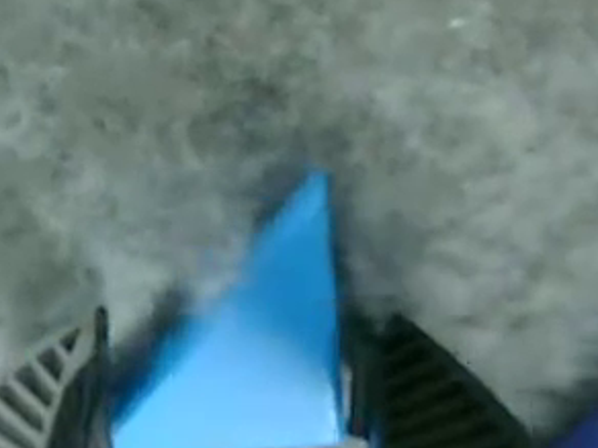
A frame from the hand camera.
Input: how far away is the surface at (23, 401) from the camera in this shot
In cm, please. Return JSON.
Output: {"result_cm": 9.9}
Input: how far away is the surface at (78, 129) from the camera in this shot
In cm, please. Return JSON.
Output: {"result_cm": 11.0}
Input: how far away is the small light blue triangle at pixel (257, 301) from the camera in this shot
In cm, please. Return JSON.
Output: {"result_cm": 11.8}
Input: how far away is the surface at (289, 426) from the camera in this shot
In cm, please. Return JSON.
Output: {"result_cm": 12.8}
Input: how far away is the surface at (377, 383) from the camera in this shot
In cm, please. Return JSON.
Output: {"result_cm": 10.9}
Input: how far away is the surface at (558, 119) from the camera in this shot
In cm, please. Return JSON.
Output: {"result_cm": 11.5}
